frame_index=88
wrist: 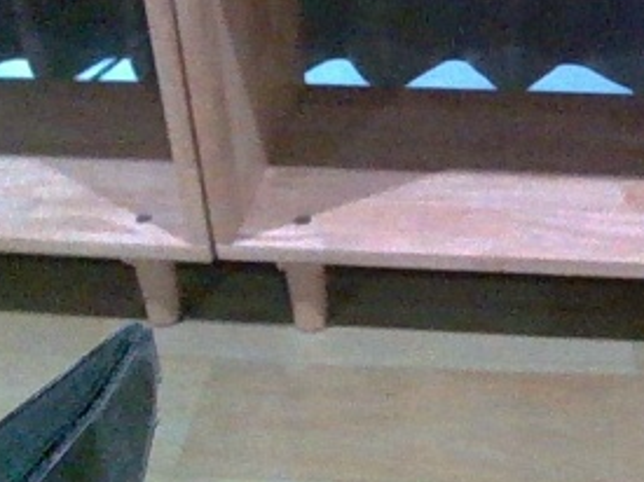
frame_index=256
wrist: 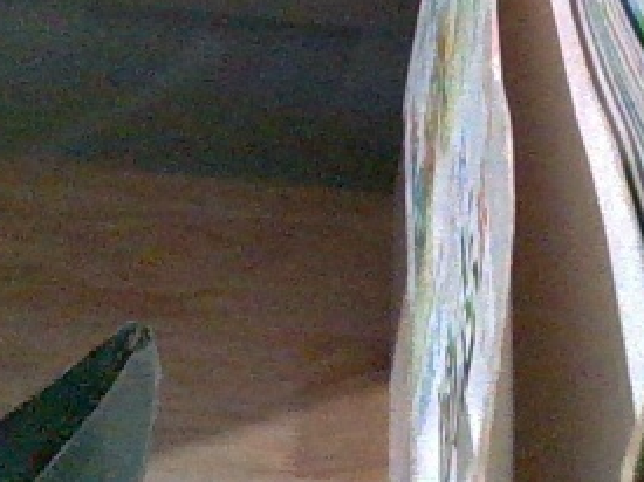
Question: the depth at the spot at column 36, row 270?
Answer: about 17.4 in

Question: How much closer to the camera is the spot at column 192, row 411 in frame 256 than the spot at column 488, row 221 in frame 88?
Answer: 18.0 in

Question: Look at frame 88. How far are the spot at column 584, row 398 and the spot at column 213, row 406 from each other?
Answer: about 12.4 in

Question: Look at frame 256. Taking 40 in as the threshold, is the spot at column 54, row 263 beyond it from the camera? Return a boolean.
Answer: false

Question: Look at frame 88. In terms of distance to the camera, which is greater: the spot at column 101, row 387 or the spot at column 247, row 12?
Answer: the spot at column 247, row 12

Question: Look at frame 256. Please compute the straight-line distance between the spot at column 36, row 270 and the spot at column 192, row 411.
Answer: about 4.4 in

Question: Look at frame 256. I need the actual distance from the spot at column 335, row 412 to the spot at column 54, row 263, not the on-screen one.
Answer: about 6.0 in

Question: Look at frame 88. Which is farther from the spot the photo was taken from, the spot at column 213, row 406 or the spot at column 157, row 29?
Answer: the spot at column 213, row 406

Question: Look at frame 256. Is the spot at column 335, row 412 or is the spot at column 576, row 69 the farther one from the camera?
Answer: the spot at column 335, row 412

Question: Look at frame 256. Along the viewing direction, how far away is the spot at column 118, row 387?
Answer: about 3.7 in

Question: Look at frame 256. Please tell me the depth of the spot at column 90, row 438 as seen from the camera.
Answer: about 3.5 in

